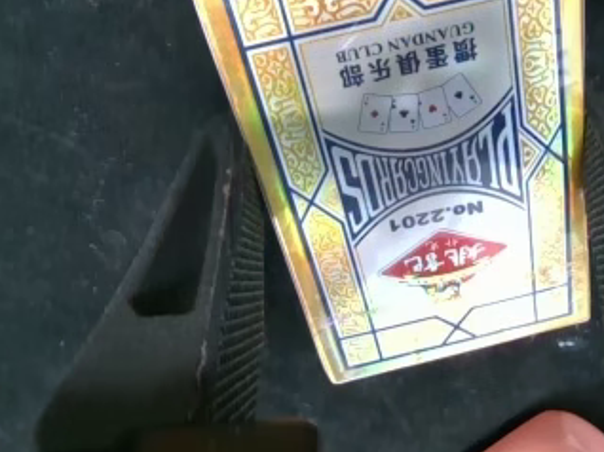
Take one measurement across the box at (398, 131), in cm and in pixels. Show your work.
Actual span: about 5.5 cm
Opposite edges: (258, 164), (581, 88)
Span in the image = sqrt((581 - 258)^2 + (164 - 88)^2) = 332 px
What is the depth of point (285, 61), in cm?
9.4
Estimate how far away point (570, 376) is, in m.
0.17
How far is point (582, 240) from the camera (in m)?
0.12
